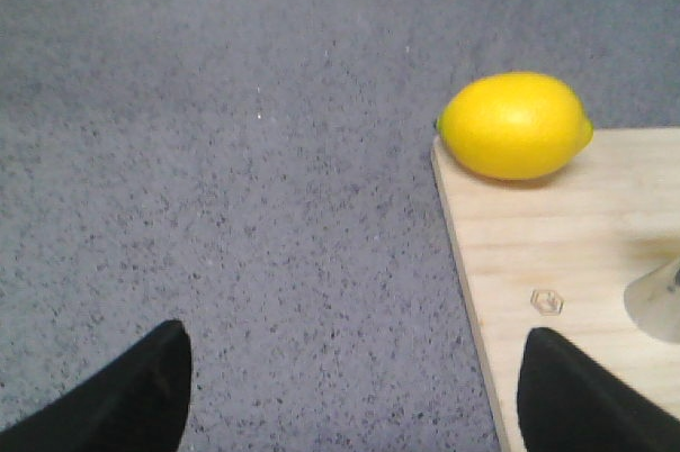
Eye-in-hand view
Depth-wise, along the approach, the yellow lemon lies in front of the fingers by 212 millimetres.
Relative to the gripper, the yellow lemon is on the right.
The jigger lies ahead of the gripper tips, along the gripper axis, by 150 millimetres.
